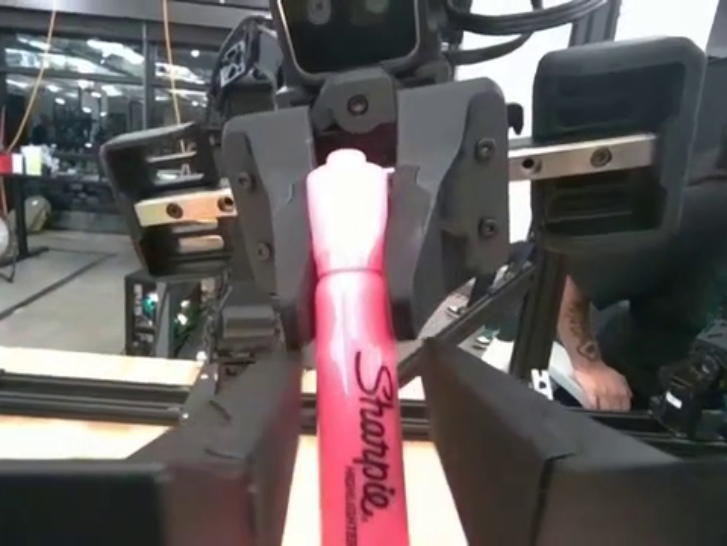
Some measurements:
Taking point x=698, y=489 as the reference, point x=408, y=334 is farther away by 6.2cm.
In the comparison between point x=452, y=278 and the pink Sharpie marker @ x=349, y=378, the closer to the camera is the pink Sharpie marker @ x=349, y=378.
The picture puts point x=285, y=244 at a depth of 11.1cm.
The distance of point x=452, y=278 from the pink Sharpie marker @ x=349, y=378 is about 6.3cm.
Relative to the camera, point x=100, y=437 sits at a depth of 54.9cm.
Relative to the camera, point x=158, y=158 sits at a depth of 17.6cm.
Point x=23, y=155 appears at a camera distance of 389.1cm.
